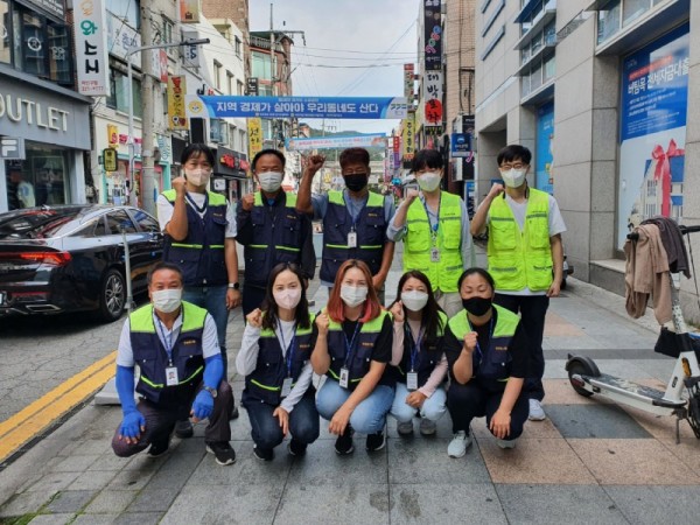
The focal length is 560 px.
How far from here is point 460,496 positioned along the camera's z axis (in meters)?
2.76

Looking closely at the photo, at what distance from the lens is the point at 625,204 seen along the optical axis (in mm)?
8258

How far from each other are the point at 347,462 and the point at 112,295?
4929 millimetres

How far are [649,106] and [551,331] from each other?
3.64 metres

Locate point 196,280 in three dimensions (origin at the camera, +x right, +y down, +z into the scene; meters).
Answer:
(-1.01, 0.12, 3.72)

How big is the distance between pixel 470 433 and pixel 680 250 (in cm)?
161

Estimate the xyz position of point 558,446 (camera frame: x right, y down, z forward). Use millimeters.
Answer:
(1219, 1075, 3291)

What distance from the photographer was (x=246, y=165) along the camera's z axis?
40.0 metres

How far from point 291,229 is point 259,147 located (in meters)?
27.8

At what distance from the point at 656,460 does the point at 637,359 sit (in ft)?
6.82

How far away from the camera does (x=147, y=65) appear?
14328 millimetres

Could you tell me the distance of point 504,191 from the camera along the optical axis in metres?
3.80

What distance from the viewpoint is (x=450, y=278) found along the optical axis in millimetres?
3725

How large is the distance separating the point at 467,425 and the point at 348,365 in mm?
764

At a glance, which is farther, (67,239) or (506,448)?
(67,239)

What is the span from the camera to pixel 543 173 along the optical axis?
1223 cm

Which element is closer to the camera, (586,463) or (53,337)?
(586,463)

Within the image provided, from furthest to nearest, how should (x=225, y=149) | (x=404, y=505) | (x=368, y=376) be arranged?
(x=225, y=149)
(x=368, y=376)
(x=404, y=505)

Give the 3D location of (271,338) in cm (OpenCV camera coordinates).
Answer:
(-45, 44, 325)

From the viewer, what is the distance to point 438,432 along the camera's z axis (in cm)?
353

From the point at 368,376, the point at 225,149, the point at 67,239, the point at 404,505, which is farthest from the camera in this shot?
the point at 225,149

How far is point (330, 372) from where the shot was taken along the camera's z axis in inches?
131

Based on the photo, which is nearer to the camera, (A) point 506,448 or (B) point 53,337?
(A) point 506,448
